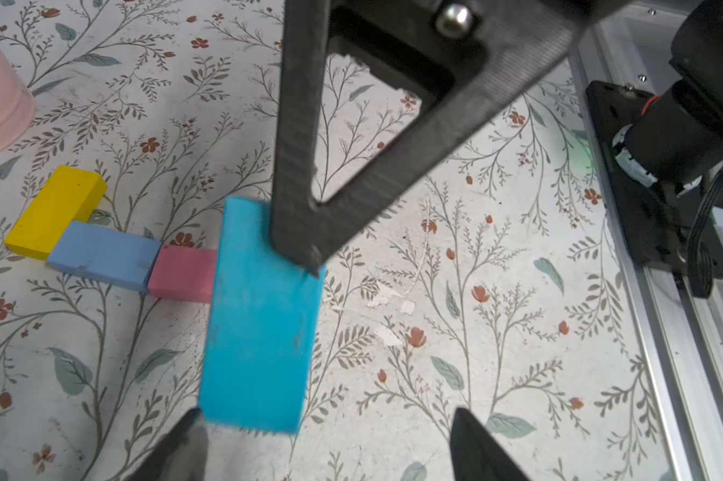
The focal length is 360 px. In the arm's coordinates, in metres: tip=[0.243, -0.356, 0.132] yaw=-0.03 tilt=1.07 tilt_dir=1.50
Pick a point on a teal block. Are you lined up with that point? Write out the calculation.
Teal block: at (257, 318)
Spot straight below the gripper: (310, 456)
Offset right in the picture ≈ -0.019 m
Offset up in the picture ≈ 0.022 m
Picture right, in the arm's axes = (cos(yaw), sin(yaw)) = (cos(-0.03), sin(-0.03)) = (1.000, -0.030)
Picture up, in the arm's axes = (-sin(yaw), cos(yaw)) = (0.030, 1.000)
Move = offset right × picture right + offset up × picture up = -0.019 × (1.000, -0.030) + 0.022 × (0.030, 1.000) = (-0.018, 0.023) m
New position = tip + move = (0.243, -0.356) + (-0.018, 0.023) = (0.225, -0.333) m
Length of the move = √((-0.018)² + 0.023²) = 0.029 m
Lined up (within 0.02 m)? 0.029 ≥ 0.02, so no
